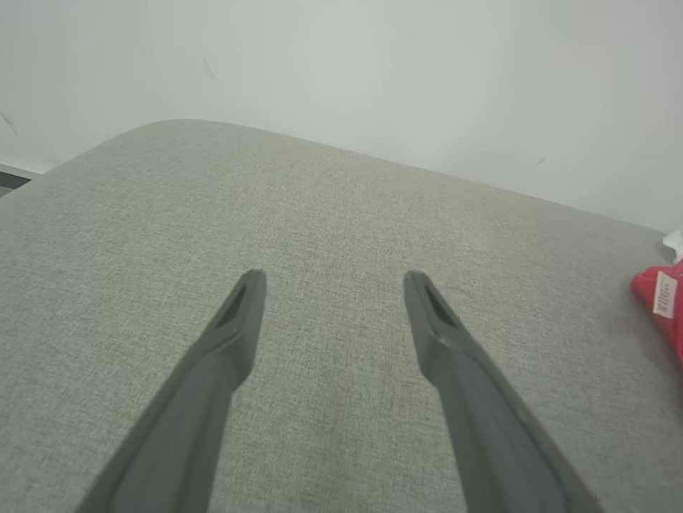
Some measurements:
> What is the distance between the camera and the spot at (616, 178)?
60 cm.
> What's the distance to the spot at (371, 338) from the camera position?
20 cm.
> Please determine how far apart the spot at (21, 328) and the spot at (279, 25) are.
54 cm.
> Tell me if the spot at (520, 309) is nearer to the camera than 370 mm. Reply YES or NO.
YES.
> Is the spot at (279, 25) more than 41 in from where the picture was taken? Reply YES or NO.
NO.
